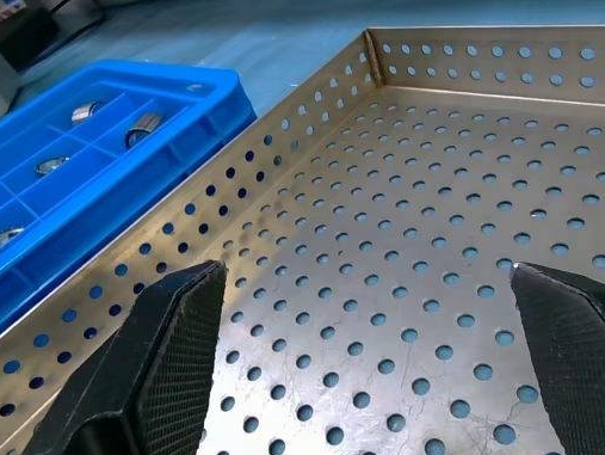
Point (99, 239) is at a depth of 226 mm.
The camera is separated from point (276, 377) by 179 mm.
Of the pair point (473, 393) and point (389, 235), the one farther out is point (389, 235).
